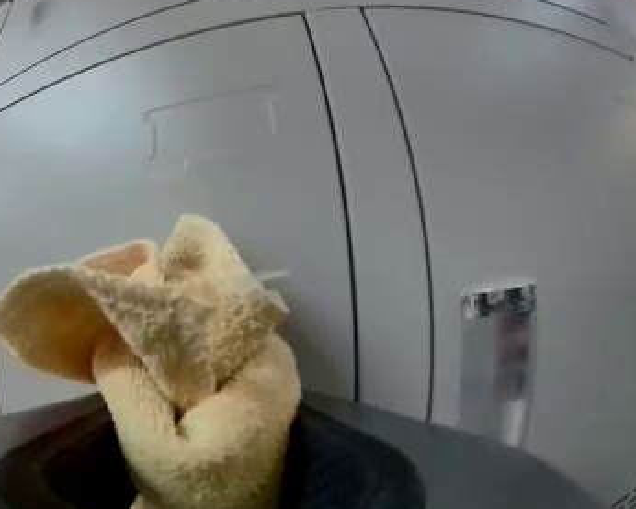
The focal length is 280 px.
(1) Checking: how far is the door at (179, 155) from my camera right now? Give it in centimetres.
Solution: 10.8
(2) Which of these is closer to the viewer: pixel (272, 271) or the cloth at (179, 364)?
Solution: cloth at (179, 364)
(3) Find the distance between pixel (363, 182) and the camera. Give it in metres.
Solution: 0.116
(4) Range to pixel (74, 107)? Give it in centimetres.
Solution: 10.3
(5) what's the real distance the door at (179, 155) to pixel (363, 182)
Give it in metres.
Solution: 0.080
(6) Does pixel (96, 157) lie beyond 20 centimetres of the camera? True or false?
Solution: false
